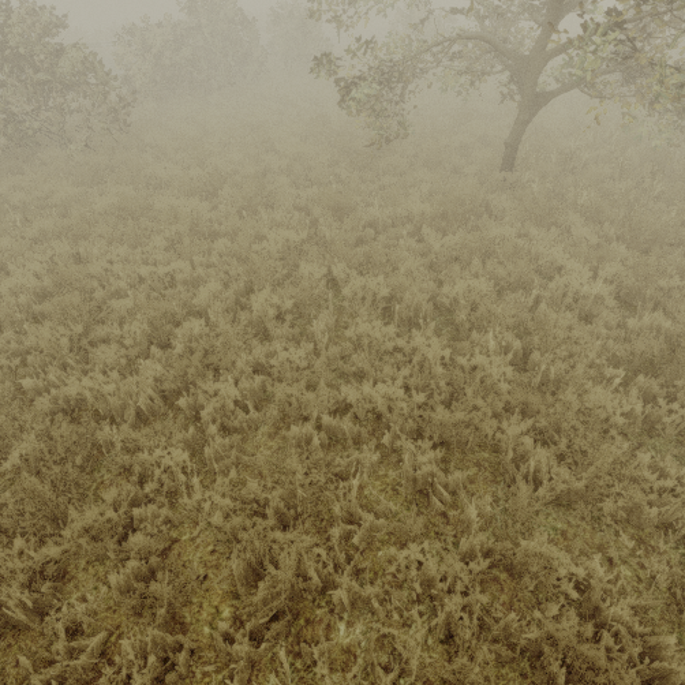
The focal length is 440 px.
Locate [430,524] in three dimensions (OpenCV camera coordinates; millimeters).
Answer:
(752, 1548, 3873)

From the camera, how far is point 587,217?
767 cm

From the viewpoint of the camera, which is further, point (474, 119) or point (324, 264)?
point (474, 119)

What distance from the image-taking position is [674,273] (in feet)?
20.5

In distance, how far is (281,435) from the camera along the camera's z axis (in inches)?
185

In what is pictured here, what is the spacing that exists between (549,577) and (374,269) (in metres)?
4.39

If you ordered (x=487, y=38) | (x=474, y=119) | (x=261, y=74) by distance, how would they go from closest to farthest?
1. (x=487, y=38)
2. (x=474, y=119)
3. (x=261, y=74)

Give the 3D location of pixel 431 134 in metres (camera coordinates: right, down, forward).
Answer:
(2.43, -5.71, 11.59)

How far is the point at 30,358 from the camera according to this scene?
533 cm

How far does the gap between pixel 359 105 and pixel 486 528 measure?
8.23 meters

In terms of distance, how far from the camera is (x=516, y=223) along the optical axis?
7.58 m

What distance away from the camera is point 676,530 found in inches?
152

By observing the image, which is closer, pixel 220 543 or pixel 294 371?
pixel 220 543

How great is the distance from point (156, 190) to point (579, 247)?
28.4 ft

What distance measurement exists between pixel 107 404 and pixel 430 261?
4.81m

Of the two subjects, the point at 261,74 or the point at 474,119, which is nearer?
the point at 474,119

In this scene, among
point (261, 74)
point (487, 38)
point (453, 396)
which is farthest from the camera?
point (261, 74)

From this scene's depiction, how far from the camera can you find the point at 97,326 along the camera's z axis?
5656 mm

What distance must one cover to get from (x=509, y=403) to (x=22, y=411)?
539 cm

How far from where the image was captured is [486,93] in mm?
14357

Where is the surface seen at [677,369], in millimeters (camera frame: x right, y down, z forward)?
(3570, 264, 4726)

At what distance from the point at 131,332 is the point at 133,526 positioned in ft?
7.62

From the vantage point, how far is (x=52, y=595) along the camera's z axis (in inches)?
136
